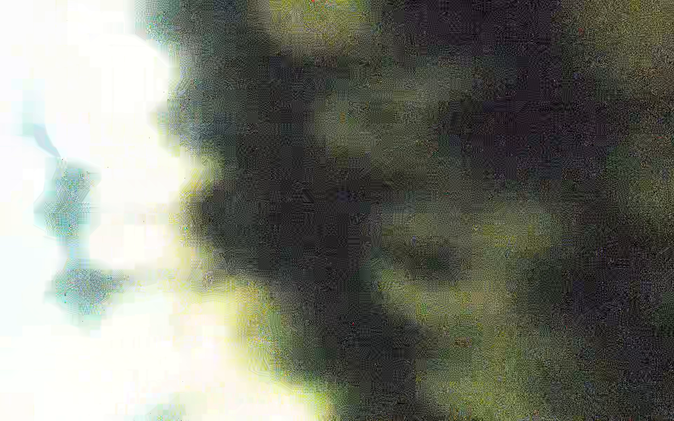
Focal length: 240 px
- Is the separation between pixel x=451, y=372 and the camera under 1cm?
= No
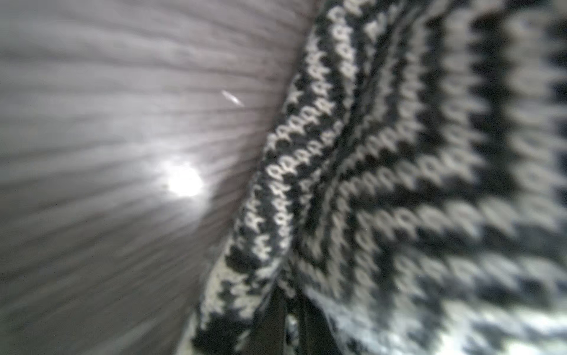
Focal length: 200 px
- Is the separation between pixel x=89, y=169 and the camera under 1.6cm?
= No
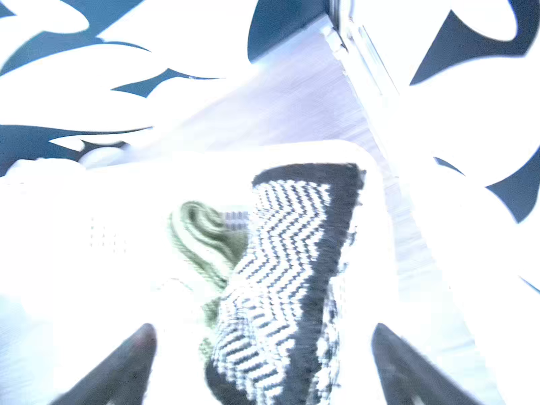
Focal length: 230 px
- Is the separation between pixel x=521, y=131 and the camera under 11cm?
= No
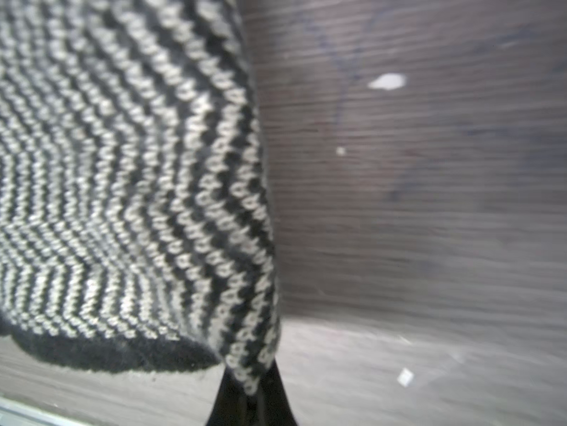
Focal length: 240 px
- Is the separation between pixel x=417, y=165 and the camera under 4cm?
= No
